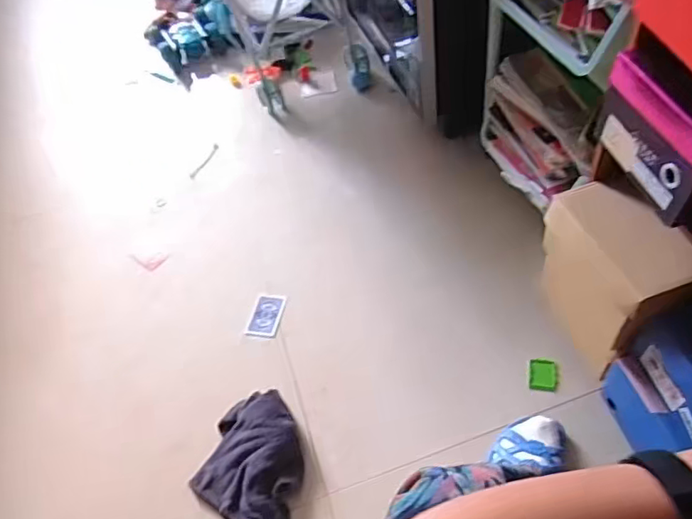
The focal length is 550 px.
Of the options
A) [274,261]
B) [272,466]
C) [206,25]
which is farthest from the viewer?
[206,25]

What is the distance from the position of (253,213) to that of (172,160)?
0.282m

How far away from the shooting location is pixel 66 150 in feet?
4.784

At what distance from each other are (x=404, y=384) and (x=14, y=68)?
1484 mm

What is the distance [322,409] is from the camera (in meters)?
0.900

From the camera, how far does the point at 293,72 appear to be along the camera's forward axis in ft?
4.840

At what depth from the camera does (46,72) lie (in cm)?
167.2

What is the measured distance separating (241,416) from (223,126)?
752 mm

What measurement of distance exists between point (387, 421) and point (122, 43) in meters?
1.388

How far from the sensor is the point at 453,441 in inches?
32.34

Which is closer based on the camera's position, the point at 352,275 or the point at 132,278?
the point at 352,275

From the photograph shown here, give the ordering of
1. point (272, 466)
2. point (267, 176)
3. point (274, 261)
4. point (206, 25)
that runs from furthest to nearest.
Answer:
point (206, 25), point (267, 176), point (274, 261), point (272, 466)

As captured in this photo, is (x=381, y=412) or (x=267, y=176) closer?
(x=381, y=412)

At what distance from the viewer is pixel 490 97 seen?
3.479 feet

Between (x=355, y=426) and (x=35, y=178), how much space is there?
1016 millimetres

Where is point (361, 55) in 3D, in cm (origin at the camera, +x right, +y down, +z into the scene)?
(5.0, -50.1, 143.0)

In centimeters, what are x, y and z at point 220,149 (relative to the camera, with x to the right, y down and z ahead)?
(-27.7, -24.4, 134.6)

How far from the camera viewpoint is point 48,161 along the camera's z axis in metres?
1.445

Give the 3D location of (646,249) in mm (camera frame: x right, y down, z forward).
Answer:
(360, -11, 617)

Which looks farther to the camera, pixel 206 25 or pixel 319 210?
pixel 206 25

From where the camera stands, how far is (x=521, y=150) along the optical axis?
1000 mm

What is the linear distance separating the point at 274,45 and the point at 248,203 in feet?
1.479

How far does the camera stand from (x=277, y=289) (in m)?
1.087
